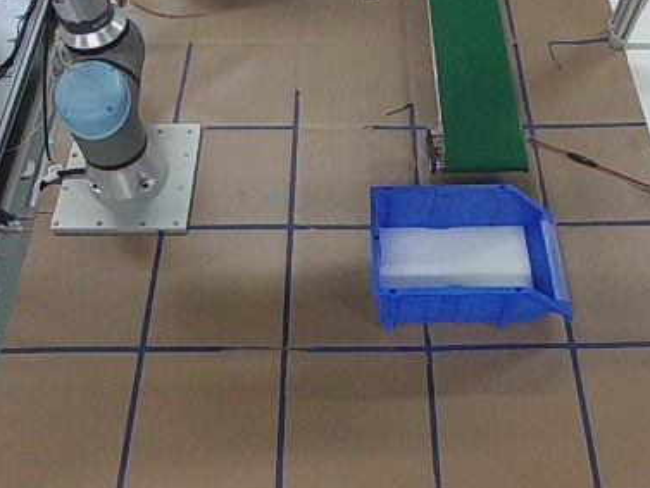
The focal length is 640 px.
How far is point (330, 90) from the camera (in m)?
1.346
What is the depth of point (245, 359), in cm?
105.5
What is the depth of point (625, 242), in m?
1.155
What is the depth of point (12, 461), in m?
0.977
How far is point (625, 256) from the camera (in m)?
1.145
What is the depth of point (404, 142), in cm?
127.4
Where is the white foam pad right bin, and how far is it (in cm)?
(407, 256), 111.2 cm
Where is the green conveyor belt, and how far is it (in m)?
(480, 123), 1.213 m
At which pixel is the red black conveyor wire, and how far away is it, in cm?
(576, 157), 125.5 cm
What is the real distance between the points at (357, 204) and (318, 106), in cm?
25.8
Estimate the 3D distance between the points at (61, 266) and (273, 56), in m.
0.631
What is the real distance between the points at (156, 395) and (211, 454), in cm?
13.7
